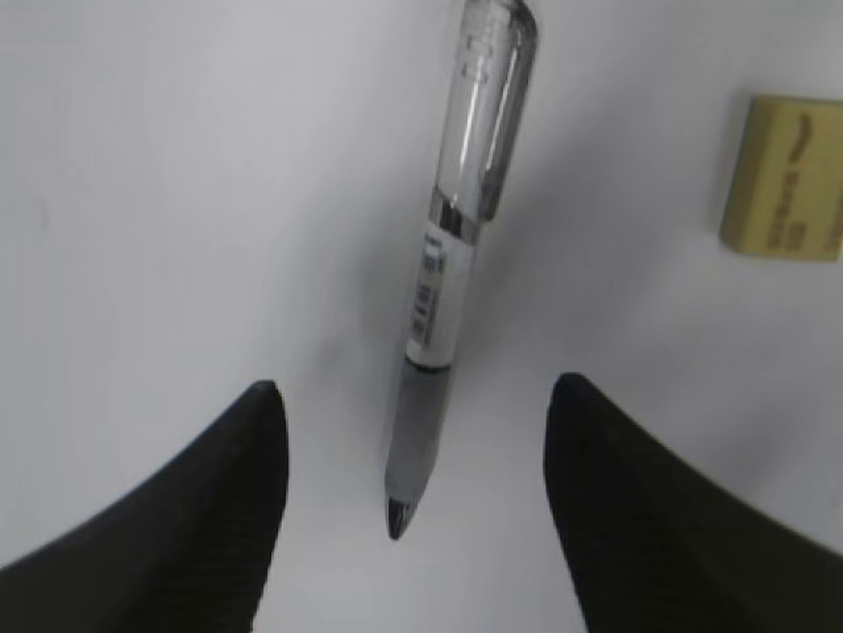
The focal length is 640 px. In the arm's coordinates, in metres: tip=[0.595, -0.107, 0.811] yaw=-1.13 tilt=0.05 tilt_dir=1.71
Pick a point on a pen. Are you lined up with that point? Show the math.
Pen: pixel (448, 277)
Where the gripper would land: (421, 353)
Error right in the image ≈ 0.005 m
Error up in the image ≈ 0.018 m
Image right, in the arm's axes = (cos(yaw), sin(yaw)) = (cos(-1.13), sin(-1.13)) = (0.427, -0.904)
Image up, in the arm's axes = (-sin(yaw), cos(yaw)) = (0.904, 0.427)
Move = error right * image right + error up * image up = 0.005 * (0.427, -0.904) + 0.018 * (0.904, 0.427) = (0.018, 0.003) m
Target = tip + move = (0.595, -0.107) + (0.018, 0.003) = (0.613, -0.104) m
Length of the move = sqrt(0.018^2 + 0.003^2) = 0.018 m
Lined up (within 0.02 m)? 0.018 < 0.02, so yes
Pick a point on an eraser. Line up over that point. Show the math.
Eraser: pixel (783, 174)
Where the gripper would land: (421, 353)
Error right in the image ≈ 0.071 m
Error up in the image ≈ 0.042 m
Image right, in the arm's axes = (cos(yaw), sin(yaw)) = (cos(-1.13), sin(-1.13)) = (0.427, -0.904)
Image up, in the arm's axes = (-sin(yaw), cos(yaw)) = (0.904, 0.427)
Move = error right * image right + error up * image up = 0.071 * (0.427, -0.904) + 0.042 * (0.904, 0.427) = (0.068, -0.046) m
Target = tip + move = (0.595, -0.107) + (0.068, -0.046) = (0.663, -0.153) m
Length of the move = sqrt(0.068^2 + (-0.046)^2) = 0.082 m
Lined up already (within 0.02 m)? 0.082 >= 0.02, so no
